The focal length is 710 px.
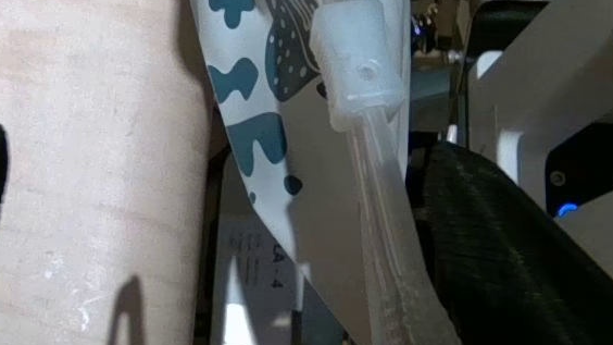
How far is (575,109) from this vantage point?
0.38 m

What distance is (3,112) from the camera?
0.940 ft

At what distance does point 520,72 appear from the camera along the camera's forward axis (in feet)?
1.32

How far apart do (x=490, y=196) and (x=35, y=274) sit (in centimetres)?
21.4

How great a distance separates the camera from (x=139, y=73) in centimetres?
30.0

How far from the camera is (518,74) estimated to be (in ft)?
1.32

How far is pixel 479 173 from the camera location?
0.12 meters

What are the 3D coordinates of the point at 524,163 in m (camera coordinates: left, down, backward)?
(-0.119, -0.005, -0.429)

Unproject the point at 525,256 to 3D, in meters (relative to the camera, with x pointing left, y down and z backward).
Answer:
(-0.028, 0.011, -0.102)

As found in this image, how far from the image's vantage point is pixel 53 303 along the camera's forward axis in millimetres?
271

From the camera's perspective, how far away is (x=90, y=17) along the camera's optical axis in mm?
302

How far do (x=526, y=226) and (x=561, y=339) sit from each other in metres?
0.02

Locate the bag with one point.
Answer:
[274, 113]
